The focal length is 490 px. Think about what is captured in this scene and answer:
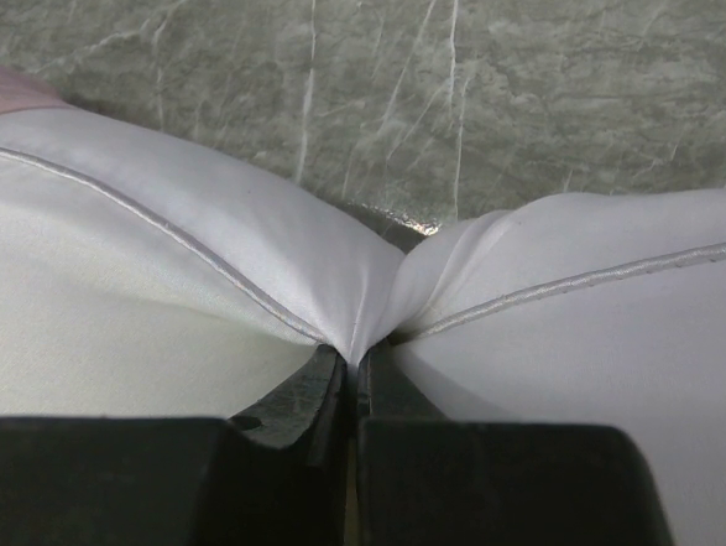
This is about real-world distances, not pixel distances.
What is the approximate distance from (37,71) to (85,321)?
1.201 feet

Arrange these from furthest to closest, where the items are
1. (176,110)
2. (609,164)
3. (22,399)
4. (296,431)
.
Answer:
1. (176,110)
2. (609,164)
3. (22,399)
4. (296,431)

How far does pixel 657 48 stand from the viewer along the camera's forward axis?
265 mm

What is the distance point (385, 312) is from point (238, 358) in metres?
0.05

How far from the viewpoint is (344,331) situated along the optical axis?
0.430 feet

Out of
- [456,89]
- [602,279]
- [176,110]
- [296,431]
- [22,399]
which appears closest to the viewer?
[296,431]

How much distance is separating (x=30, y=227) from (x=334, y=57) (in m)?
0.23

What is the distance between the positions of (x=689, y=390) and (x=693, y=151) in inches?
6.90

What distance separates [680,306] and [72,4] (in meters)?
0.49

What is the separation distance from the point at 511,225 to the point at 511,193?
140mm

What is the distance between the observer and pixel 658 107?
0.26 m

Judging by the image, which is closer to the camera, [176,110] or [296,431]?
[296,431]

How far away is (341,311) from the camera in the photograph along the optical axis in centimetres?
13.7

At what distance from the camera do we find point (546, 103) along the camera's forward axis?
0.28 m

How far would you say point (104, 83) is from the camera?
0.40 meters

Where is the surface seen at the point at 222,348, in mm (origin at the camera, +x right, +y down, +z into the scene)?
(-45, 24, 158)

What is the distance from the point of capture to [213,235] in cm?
15.7

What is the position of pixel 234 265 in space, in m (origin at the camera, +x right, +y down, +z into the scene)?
(-0.040, -0.002, 0.152)

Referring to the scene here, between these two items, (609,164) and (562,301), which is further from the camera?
(609,164)

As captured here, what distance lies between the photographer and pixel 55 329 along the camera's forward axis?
17.0cm

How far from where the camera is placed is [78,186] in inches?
6.74

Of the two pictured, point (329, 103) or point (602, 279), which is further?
point (329, 103)

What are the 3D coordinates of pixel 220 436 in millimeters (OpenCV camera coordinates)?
(-10, 12, 35)
